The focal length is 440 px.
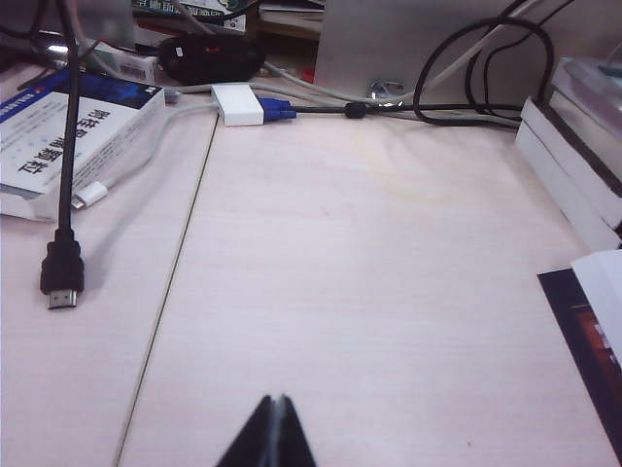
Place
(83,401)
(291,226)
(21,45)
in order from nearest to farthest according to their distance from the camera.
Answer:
(83,401) → (291,226) → (21,45)

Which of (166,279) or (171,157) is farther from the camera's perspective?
(171,157)

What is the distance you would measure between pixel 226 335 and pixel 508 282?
0.654ft

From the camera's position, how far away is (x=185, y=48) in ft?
1.514

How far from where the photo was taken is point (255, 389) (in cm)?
22.2

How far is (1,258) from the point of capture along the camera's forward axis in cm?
26.0

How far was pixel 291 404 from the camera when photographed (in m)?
0.219

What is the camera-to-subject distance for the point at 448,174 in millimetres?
420

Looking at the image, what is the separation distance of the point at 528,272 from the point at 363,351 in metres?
0.155

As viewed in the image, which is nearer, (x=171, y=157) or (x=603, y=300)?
(x=603, y=300)

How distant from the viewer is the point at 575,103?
1.387ft

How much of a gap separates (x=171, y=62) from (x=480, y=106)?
13.73 inches

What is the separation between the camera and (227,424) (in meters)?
0.207

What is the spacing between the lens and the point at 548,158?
435 mm

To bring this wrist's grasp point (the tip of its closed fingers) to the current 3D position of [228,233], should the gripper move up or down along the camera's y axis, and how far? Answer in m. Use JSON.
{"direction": "up", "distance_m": 0.039}

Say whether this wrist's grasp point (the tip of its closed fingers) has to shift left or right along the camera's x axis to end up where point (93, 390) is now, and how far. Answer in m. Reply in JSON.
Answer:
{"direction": "left", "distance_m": 0.097}

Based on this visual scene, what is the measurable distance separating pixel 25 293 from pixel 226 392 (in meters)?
0.127

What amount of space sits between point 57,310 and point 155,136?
7.61 inches

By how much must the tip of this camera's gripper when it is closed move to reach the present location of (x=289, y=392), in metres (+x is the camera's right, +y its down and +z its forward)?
(-0.006, 0.042, 0.129)

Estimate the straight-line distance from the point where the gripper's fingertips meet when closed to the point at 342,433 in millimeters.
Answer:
132

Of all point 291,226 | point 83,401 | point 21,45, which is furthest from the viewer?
point 21,45

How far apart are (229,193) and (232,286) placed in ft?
0.321

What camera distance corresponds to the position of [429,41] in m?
0.489

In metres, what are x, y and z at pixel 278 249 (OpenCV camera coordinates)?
(-0.028, 0.010, 0.303)

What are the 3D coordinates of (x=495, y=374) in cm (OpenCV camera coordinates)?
(10.0, 7.9, 25.1)

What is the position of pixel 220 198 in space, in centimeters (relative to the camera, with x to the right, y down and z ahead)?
(-7.6, -2.7, 33.6)

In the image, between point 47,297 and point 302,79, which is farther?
point 302,79
